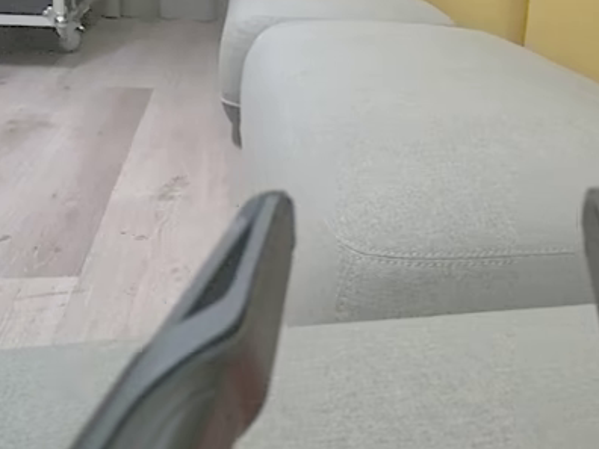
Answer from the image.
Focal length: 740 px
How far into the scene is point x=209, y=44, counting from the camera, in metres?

2.926m

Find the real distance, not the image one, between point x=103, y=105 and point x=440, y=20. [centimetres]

95.2cm

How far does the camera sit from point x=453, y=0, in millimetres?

2004mm

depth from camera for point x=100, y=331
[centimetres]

108.8cm

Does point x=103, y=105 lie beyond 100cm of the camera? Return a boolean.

True

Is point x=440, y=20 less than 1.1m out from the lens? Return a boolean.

False

